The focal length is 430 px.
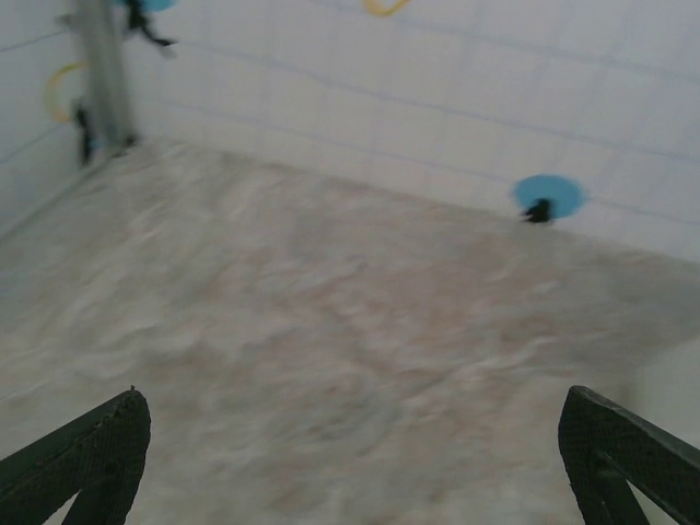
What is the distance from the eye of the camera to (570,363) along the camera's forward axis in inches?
14.88

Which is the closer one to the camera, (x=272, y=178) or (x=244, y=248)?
(x=244, y=248)

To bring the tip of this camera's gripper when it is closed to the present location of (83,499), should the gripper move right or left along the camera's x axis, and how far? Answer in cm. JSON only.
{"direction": "left", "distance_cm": 5.2}

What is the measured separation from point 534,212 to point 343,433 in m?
0.408

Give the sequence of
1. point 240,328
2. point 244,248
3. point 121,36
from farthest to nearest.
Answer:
1. point 121,36
2. point 244,248
3. point 240,328

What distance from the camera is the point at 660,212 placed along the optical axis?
20.92 inches

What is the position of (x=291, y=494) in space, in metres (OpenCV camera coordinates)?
(-0.035, 0.141, 0.262)

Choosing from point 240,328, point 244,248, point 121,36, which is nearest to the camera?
point 240,328

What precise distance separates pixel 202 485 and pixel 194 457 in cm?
1.9

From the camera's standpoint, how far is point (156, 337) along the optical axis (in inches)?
12.99

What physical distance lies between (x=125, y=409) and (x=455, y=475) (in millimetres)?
258

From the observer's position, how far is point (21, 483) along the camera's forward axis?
0.060 m

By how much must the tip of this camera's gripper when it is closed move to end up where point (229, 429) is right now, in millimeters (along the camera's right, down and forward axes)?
(-81, 77, 190)

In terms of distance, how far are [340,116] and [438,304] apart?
26.6 cm

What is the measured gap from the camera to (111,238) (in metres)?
0.402

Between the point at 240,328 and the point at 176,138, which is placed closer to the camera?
the point at 240,328

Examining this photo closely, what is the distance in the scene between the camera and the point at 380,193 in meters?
0.540

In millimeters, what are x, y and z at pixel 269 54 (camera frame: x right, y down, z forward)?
(-91, -242, 491)

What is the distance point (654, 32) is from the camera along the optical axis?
1.371 ft

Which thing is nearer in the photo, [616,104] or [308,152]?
[616,104]

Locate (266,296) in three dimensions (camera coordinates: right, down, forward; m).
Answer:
(-0.073, 0.029, 0.379)

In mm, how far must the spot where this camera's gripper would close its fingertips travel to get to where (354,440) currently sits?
217

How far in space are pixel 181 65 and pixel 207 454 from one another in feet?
1.476

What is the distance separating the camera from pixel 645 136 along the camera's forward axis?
478 millimetres

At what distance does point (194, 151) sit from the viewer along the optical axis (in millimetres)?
543

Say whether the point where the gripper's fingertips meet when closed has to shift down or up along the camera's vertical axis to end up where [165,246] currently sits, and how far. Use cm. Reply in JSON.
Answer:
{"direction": "up", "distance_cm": 5.0}

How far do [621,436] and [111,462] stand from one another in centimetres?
9.4
